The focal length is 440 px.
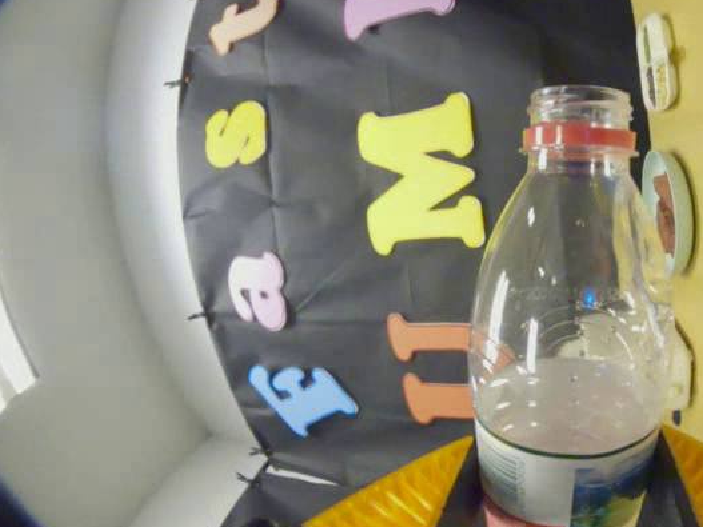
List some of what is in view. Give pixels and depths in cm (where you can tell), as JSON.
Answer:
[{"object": "clear plastic bottle", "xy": [568, 343]}, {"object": "white wall", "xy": [54, 207]}, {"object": "black cloth backdrop", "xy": [319, 302], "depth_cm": 123.0}, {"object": "label", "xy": [568, 520], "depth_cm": 8.9}]

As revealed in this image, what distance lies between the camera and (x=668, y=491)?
0.072m

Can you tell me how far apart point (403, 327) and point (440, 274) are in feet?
0.645

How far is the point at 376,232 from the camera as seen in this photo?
3.444 feet

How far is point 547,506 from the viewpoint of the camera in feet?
0.298

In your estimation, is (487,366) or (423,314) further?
(423,314)

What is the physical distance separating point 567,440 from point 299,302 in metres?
1.216

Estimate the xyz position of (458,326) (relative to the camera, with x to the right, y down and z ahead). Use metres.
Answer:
(0.238, 0.163, 0.962)

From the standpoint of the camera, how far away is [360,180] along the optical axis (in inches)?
41.62

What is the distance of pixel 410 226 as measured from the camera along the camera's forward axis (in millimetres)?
987

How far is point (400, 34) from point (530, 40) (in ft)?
1.044

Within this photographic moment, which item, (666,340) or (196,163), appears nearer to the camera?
(666,340)

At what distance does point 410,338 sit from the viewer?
1.058 metres

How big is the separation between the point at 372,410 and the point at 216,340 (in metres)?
0.709

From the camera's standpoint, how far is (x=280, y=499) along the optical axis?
1319mm

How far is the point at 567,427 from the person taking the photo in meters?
0.085

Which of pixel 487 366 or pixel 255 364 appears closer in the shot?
pixel 487 366

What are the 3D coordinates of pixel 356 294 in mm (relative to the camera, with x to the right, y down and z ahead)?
(13, 88, 1137)
